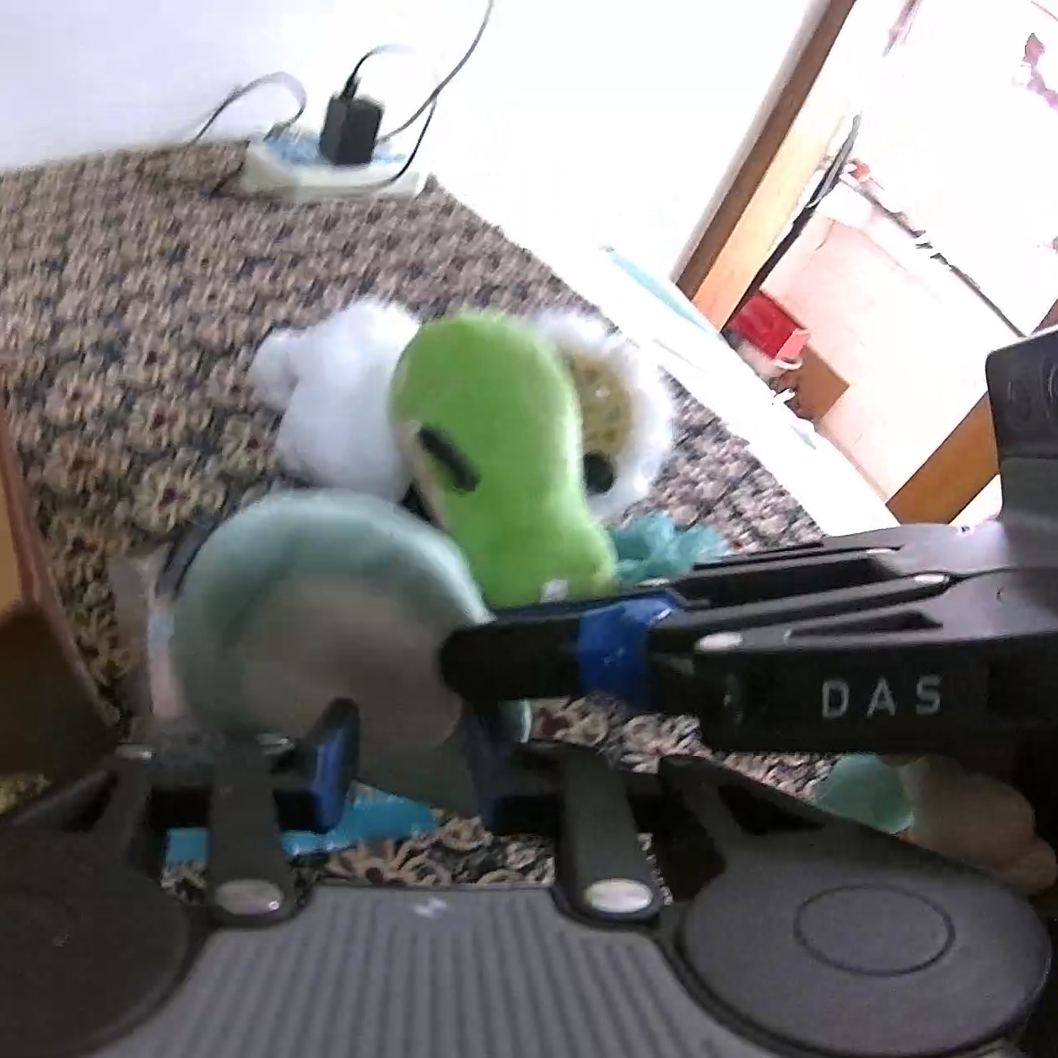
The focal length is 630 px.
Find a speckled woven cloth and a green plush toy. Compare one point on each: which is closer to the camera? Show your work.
Speckled woven cloth: pixel (132, 294), depth ≈ 35.0 cm
Green plush toy: pixel (484, 412), depth ≈ 22.6 cm
Comparison: 22.6 < 35.0
Answer: green plush toy
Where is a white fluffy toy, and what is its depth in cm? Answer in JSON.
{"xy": [325, 375], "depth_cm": 26.4}
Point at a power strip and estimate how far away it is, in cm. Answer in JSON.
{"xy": [288, 169], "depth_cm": 46.6}
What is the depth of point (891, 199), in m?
1.548
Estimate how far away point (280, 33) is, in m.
0.493
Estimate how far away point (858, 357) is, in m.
2.021
